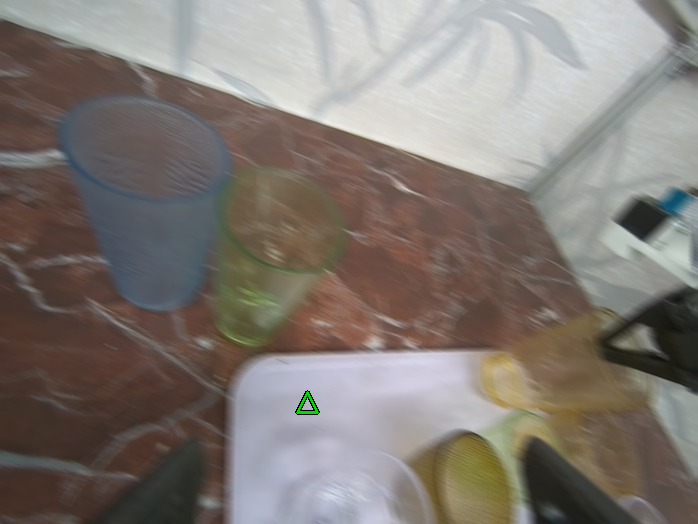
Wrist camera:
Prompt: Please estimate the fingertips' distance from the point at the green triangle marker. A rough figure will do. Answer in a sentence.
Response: Distance is 208 millimetres.

